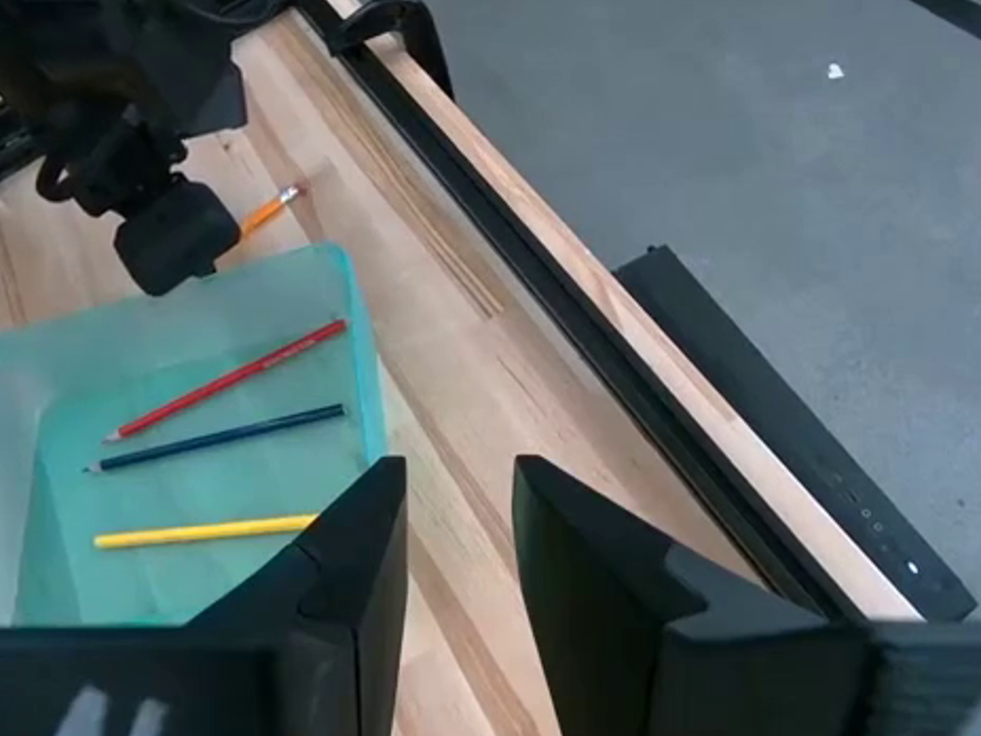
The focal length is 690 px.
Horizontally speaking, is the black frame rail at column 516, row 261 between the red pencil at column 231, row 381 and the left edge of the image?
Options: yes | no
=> no
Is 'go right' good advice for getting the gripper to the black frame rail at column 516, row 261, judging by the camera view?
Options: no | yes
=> yes
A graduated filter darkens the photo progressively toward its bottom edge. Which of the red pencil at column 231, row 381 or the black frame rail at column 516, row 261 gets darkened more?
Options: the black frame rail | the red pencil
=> the red pencil
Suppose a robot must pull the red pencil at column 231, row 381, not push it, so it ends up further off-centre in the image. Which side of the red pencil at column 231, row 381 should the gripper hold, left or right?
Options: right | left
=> left
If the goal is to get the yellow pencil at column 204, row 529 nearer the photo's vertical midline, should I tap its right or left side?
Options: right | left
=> left
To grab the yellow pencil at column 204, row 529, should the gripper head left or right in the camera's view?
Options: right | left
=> left
